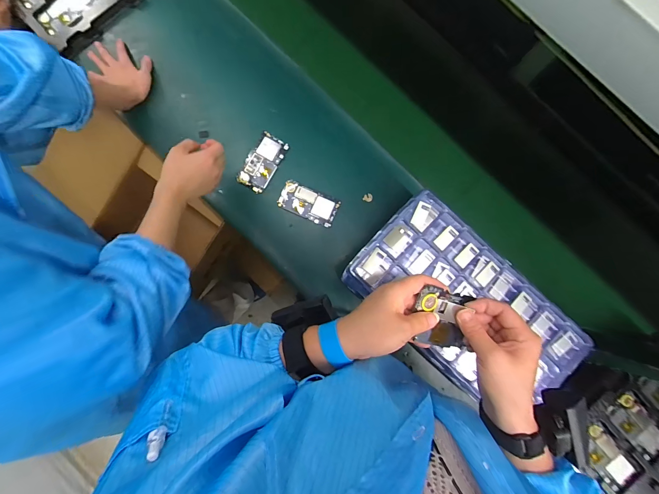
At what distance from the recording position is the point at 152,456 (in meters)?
0.208

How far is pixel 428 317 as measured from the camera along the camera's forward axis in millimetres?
326

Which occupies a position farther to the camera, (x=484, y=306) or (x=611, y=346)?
(x=611, y=346)

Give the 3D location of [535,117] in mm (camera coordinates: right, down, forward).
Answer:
(491, -309, 719)

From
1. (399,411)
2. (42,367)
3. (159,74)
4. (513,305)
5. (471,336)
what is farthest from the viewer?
(159,74)

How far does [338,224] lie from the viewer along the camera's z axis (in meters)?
0.672

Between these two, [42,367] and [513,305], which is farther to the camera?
[513,305]

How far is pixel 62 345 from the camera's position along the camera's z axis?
0.719 feet

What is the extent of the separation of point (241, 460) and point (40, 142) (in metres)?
1.208

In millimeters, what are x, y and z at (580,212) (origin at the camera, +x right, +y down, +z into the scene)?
(651, -89, 783)

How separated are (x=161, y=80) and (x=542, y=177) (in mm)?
988

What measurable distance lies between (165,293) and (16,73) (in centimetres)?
37.2

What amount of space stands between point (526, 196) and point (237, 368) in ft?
3.234

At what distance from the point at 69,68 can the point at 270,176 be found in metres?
0.369

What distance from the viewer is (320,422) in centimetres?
23.0

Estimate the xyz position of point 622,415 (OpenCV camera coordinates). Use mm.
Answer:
(557, 320, 574)

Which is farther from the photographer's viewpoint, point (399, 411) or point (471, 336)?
point (471, 336)

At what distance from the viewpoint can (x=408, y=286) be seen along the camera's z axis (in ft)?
1.046

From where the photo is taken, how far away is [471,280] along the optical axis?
527 millimetres

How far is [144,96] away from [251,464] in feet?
2.474

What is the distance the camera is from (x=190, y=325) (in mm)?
603

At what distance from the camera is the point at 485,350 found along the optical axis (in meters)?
0.307

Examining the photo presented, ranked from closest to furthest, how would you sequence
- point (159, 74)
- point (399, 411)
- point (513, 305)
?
1. point (399, 411)
2. point (513, 305)
3. point (159, 74)
